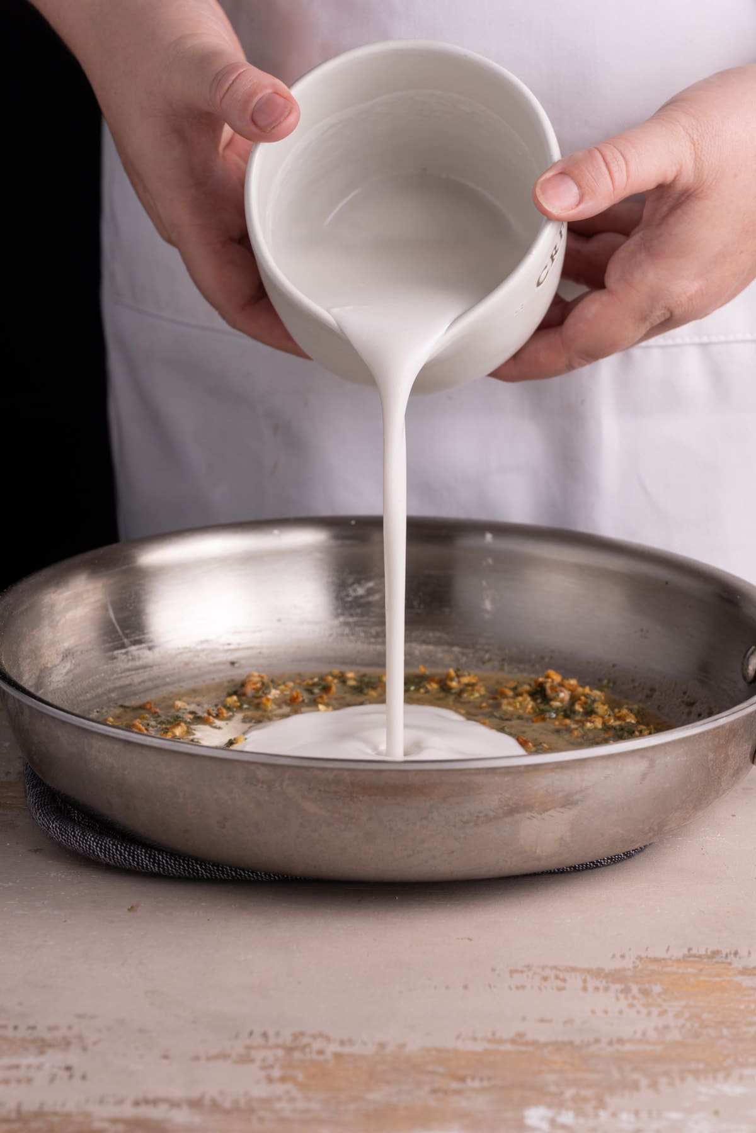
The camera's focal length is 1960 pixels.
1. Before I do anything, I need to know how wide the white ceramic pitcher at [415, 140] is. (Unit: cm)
11.6
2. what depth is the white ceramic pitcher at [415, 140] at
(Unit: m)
0.732
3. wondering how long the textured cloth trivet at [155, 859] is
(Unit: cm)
19.8
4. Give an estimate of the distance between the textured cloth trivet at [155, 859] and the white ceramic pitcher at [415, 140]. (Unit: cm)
28.6
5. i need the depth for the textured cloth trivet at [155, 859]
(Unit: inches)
24.8
